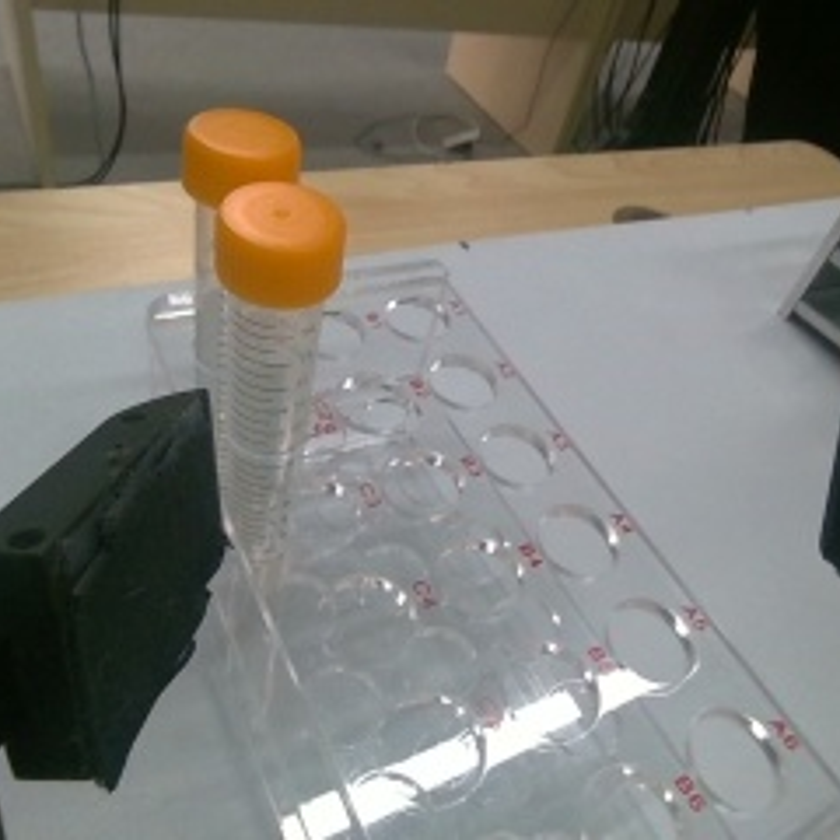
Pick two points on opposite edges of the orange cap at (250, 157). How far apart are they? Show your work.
Real span ≈ 2.0 cm
Opposite edges: (183, 157), (299, 157)
Span in the image = 299 − 183 = 116 px
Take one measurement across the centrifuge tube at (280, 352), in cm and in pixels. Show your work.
Real span ≈ 6.6 cm
Opposite edges: (280, 183), (280, 558)
Span in the image = 558 − 183 = 375 px
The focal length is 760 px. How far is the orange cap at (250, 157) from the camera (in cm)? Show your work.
Distance = focal length × real span / span in the image = 760 × 2.0 / 116 = 13.1 cm
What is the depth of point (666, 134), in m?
1.461
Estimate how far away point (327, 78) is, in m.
2.049
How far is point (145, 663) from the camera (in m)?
0.076
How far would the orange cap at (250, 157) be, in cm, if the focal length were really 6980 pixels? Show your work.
Distance = focal length × real span / span in the image = 6980 × 2.0 / 116 = 120.3 cm
